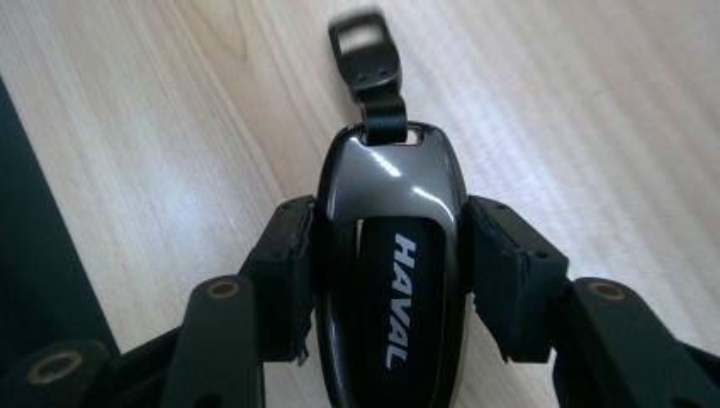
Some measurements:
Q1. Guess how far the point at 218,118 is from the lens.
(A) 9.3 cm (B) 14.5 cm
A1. B

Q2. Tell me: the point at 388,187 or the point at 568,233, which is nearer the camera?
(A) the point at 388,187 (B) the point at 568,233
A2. A

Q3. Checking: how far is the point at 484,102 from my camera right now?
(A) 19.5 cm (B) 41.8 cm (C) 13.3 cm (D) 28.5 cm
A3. C

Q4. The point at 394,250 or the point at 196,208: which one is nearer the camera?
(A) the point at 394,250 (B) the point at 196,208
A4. A

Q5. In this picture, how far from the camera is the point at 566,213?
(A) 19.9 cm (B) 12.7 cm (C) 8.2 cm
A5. B

